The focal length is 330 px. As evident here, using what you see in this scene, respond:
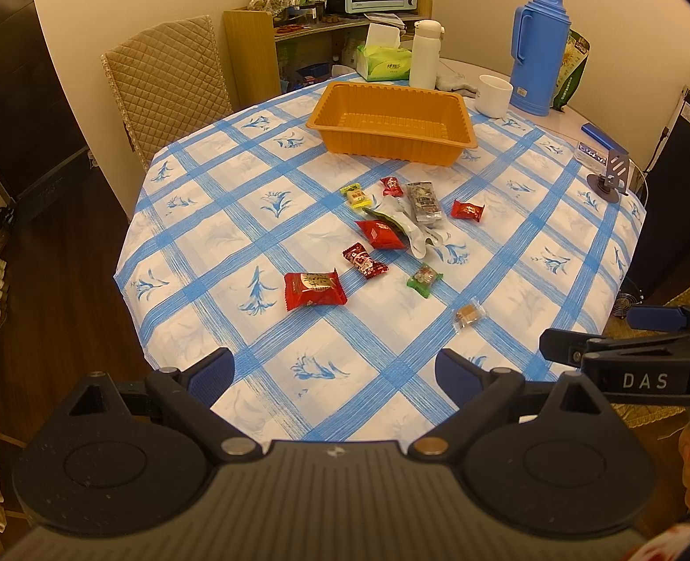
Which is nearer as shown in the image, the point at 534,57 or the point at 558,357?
the point at 558,357

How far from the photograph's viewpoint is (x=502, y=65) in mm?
1141

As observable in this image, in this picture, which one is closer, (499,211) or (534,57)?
(499,211)

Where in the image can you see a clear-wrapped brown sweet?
[467, 314]

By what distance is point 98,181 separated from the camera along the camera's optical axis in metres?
1.830

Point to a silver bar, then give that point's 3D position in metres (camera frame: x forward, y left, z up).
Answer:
[425, 202], at (0.443, -0.113, 0.109)

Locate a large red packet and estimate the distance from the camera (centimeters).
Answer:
(315,290), 35.4 centimeters

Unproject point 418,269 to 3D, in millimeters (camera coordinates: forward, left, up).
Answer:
(405, -92, 14)

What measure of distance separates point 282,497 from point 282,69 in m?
1.692

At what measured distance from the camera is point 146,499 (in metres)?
0.039

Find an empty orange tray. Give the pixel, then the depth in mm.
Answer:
[389, 121], 610 mm

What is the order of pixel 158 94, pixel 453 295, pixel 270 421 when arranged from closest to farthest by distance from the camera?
pixel 270 421 → pixel 453 295 → pixel 158 94

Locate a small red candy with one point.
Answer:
(364,260)

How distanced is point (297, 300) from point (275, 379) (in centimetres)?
8.7

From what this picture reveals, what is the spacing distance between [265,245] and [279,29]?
105.5cm

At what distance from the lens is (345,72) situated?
126.9 cm

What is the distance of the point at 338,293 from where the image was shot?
0.364 m

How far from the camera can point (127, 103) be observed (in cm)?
84.9

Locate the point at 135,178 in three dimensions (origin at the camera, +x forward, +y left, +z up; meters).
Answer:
(1.269, 0.985, 0.477)

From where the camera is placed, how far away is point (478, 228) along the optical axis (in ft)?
1.453

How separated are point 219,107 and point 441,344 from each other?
4.099 feet

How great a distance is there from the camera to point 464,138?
0.495 meters

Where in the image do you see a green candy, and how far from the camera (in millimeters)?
(424, 279), 378 millimeters
